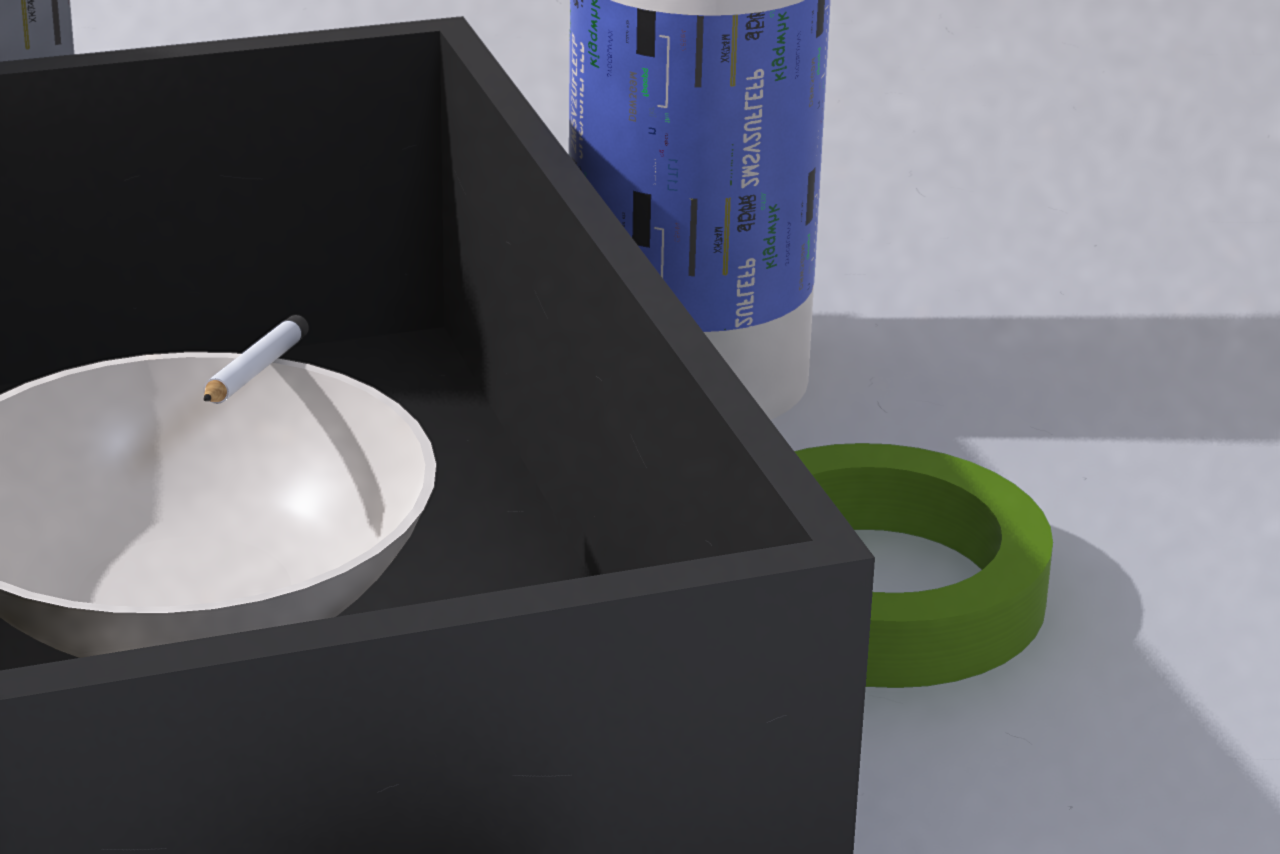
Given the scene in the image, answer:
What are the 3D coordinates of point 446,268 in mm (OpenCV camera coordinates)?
(-71, -58, 1020)

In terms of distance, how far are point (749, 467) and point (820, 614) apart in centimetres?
5.7

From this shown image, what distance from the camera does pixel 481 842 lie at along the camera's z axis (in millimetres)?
682

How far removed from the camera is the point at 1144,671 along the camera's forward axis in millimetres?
853

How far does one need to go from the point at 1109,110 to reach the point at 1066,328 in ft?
0.720

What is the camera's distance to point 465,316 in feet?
3.288

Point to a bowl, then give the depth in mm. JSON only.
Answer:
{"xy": [198, 500], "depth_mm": 827}

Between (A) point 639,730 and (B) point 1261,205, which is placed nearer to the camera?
(A) point 639,730

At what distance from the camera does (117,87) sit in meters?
0.952

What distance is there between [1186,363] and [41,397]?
43.4cm

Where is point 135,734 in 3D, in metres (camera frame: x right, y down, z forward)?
(-0.115, 0.070, 0.635)

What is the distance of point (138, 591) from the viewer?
2.596 ft

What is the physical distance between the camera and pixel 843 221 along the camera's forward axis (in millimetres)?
1132

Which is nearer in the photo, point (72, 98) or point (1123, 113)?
point (72, 98)

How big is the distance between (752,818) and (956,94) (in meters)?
0.611

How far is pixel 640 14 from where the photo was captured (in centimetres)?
90.6

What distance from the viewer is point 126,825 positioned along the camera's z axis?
64.6 cm
